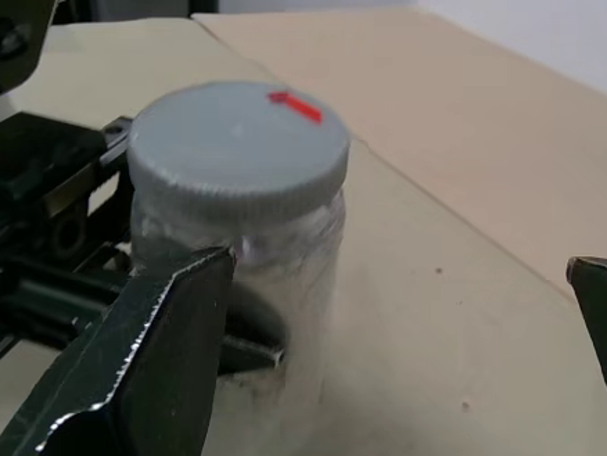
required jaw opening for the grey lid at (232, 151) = 5.5 cm
